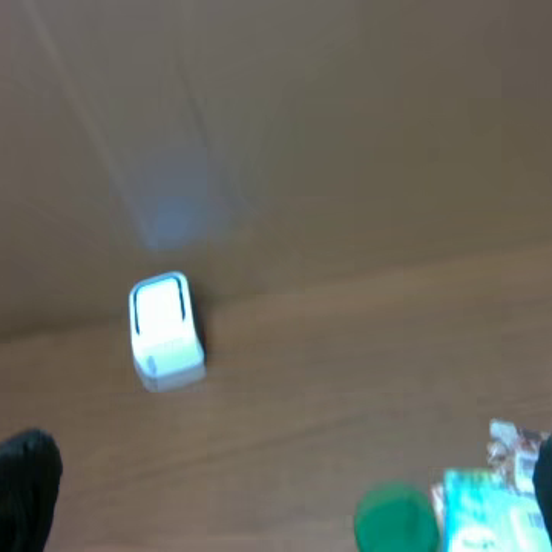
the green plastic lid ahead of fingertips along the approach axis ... 19.9 centimeters.
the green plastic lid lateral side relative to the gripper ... Right.
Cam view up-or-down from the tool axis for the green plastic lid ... Down.
